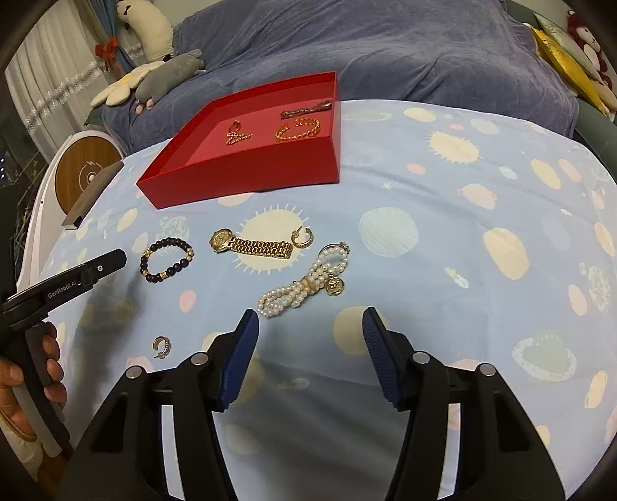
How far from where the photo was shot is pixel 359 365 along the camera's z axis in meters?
0.12

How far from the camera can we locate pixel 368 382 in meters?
0.12

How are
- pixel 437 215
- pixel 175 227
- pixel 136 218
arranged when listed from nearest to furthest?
pixel 437 215
pixel 175 227
pixel 136 218

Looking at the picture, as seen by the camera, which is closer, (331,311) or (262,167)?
(331,311)

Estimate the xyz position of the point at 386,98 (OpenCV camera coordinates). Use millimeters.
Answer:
(246, -479, 611)

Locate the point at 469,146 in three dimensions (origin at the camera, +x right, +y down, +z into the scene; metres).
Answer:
(0.192, -0.125, 0.216)

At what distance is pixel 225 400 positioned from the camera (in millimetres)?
65

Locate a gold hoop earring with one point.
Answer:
(302, 236)

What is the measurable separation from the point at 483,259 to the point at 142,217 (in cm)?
38.2

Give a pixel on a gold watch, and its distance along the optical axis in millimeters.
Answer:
(251, 243), 194 millimeters

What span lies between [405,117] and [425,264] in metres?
0.23

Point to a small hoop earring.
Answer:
[161,345]

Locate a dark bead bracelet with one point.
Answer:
(167,260)

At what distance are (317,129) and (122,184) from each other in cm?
40.6

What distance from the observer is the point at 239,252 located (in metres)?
0.19

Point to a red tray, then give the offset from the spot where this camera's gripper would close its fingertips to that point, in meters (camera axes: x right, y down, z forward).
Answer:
(247, 181), offset (-0.061, -0.104, 0.091)

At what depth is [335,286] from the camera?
0.15 m

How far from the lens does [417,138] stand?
0.24 m

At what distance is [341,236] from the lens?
0.592ft

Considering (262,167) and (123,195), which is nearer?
(262,167)

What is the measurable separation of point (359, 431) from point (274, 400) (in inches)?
2.10

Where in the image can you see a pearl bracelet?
[304, 279]

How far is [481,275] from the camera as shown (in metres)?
0.14
